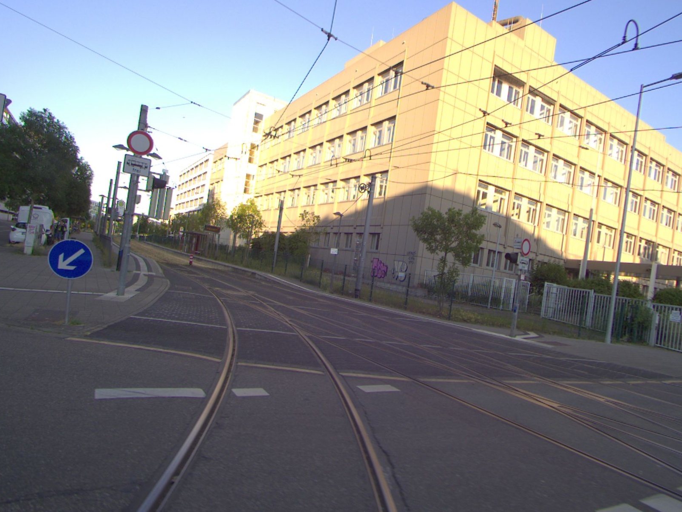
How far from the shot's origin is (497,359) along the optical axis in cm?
975

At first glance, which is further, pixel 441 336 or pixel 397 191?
pixel 397 191

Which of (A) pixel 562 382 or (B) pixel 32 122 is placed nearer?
(A) pixel 562 382

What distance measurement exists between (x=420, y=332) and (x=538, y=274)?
2461 cm

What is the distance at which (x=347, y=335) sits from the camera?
1029 centimetres

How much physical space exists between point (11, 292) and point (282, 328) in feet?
20.5

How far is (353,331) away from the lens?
35.8 ft

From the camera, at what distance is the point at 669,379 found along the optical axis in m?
10.6

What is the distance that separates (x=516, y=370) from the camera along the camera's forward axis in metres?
8.66

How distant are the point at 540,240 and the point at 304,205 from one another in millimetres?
26450

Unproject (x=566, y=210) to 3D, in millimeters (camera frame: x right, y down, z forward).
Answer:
(22216, -4337, 40893)

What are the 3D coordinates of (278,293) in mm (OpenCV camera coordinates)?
(-2999, 1759, 20512)

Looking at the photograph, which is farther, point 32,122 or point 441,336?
point 32,122

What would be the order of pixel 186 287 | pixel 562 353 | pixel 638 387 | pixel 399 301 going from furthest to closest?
1. pixel 399 301
2. pixel 186 287
3. pixel 562 353
4. pixel 638 387

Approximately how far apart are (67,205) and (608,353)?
37.8 m

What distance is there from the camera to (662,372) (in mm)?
11309

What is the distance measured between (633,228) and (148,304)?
54280 mm

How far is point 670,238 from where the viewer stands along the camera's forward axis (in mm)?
53350

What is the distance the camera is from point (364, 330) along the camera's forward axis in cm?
1141

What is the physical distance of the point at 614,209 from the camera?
45.7m

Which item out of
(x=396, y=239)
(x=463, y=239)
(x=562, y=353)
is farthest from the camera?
(x=396, y=239)

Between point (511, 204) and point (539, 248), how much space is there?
221 inches

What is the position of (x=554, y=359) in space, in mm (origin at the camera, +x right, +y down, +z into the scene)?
(5828, 2707, 11257)
